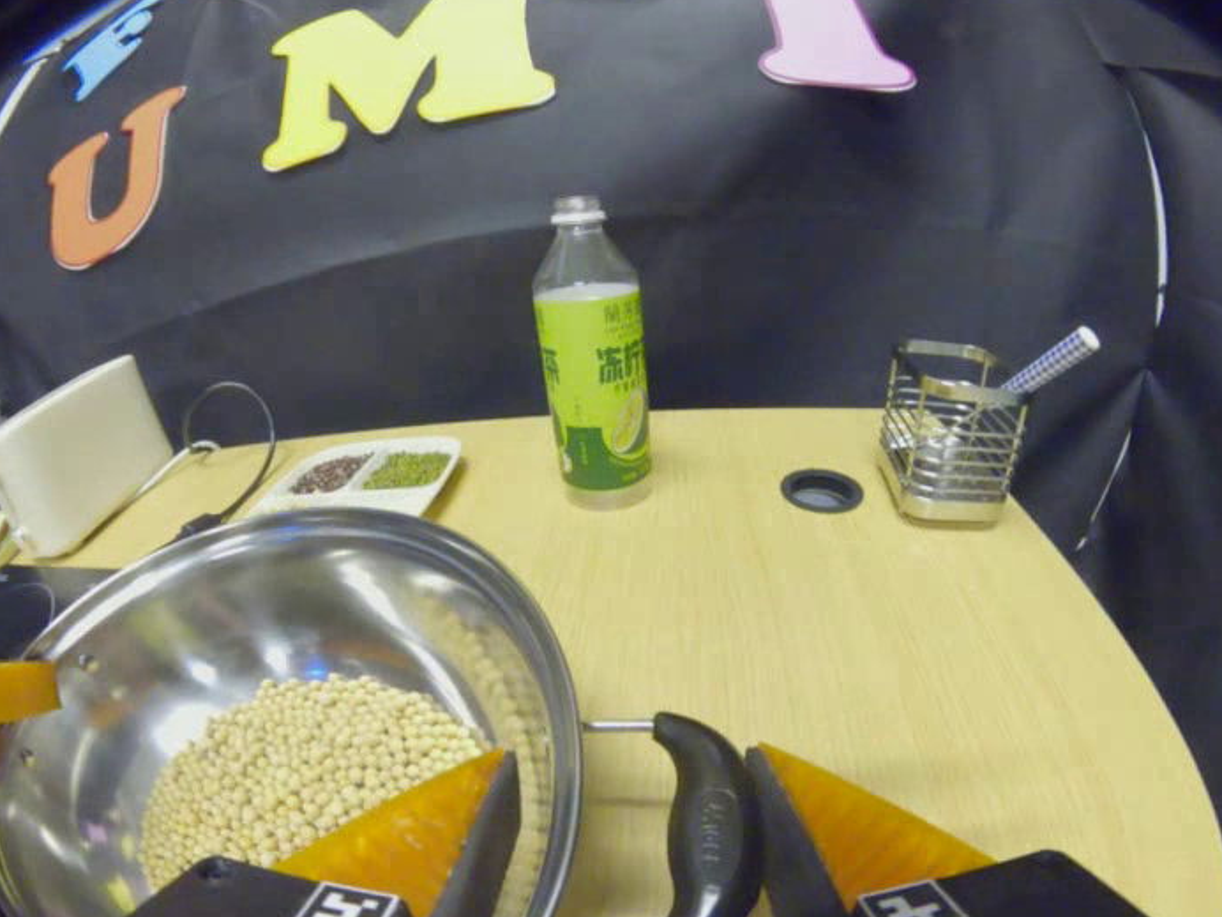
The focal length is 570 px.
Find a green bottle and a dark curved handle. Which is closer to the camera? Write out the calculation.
Green bottle: at (588, 281), depth ≈ 28.4 cm
Dark curved handle: at (714, 841), depth ≈ 10.9 cm
Comparison: 10.9 < 28.4
Closer to the camera: dark curved handle
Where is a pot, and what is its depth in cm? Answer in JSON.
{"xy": [322, 591], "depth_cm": 22.5}
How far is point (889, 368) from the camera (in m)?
0.565
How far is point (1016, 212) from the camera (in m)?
0.415
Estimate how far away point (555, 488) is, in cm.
39.8
